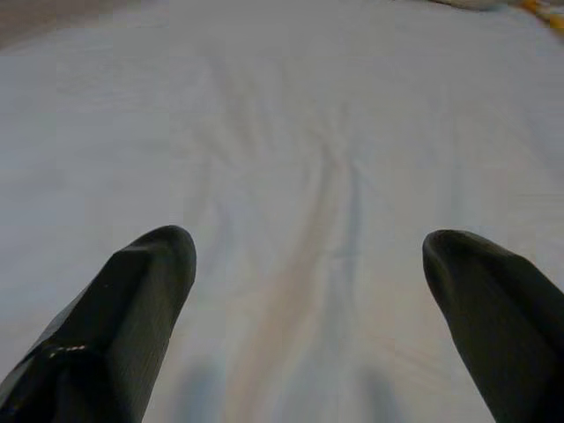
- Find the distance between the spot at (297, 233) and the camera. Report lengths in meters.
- 0.265 meters
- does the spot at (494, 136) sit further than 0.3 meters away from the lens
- Yes
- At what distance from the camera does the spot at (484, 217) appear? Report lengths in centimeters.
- 30.3 centimeters
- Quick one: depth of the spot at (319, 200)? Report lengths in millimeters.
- 297 millimeters
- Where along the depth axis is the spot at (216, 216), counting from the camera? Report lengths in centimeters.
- 27.0 centimeters
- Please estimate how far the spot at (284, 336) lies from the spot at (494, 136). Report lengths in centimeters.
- 37.0 centimeters
